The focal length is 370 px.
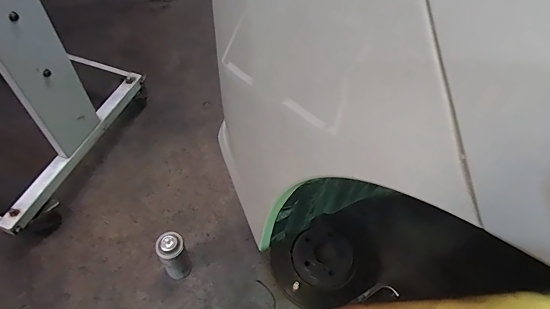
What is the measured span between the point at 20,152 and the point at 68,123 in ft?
1.09

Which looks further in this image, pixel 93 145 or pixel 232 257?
pixel 93 145

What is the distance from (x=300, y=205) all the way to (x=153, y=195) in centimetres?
74.8

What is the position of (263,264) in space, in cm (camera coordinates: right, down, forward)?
(-3.2, 30.4, 101.7)

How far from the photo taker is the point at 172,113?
1.37 m

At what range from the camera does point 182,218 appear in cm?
112.6

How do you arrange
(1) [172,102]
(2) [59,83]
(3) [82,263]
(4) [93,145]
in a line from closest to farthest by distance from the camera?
1. (2) [59,83]
2. (3) [82,263]
3. (4) [93,145]
4. (1) [172,102]

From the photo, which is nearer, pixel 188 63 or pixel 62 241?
pixel 62 241

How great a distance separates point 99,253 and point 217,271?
0.33m

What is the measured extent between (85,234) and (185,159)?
372 millimetres

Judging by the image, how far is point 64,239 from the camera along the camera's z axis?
1.03m

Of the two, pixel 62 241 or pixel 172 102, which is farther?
pixel 172 102

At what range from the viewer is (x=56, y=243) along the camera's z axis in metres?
1.02

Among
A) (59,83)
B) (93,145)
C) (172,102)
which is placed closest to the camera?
(59,83)

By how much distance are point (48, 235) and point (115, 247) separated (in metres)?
0.18

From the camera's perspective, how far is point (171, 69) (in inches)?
55.87

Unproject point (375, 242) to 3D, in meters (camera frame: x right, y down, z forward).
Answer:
(0.277, 0.241, 1.009)

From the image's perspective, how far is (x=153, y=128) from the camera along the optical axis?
1320 mm

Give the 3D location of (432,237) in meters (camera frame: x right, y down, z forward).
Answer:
(0.420, 0.220, 0.975)

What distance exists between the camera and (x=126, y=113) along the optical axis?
126.4 centimetres

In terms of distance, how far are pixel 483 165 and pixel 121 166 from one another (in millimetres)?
1213

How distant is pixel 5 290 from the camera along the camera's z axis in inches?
37.85

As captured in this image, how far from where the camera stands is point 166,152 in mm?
1260
